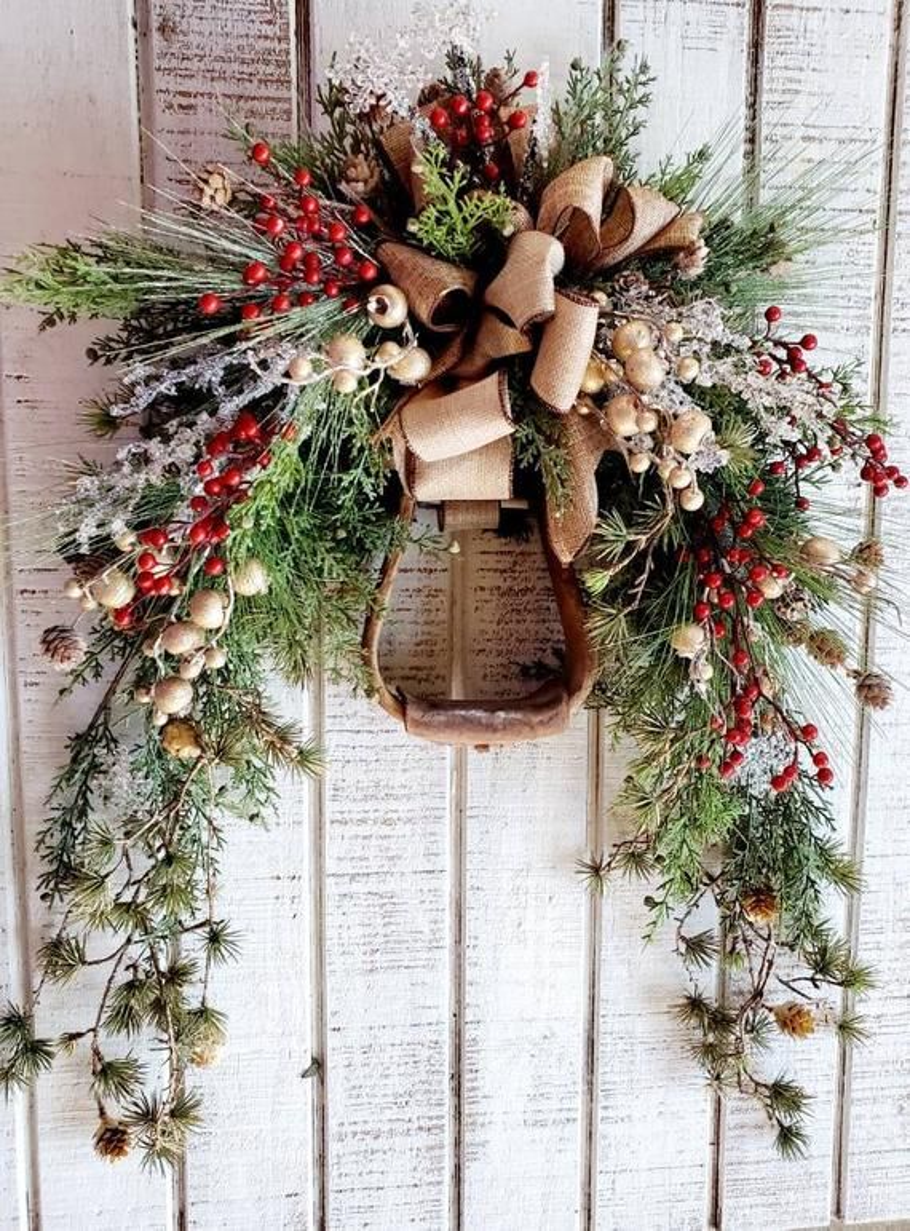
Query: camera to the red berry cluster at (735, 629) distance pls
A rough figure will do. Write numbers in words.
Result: eight hundred eighty-seven millimetres
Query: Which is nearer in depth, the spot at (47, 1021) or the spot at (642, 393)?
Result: the spot at (642, 393)
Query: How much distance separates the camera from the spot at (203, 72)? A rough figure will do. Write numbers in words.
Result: nine hundred twenty-six millimetres
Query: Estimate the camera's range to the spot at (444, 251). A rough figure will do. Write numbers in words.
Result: eight hundred thirty millimetres
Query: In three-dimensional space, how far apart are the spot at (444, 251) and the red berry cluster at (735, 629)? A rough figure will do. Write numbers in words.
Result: two hundred eighty-eight millimetres
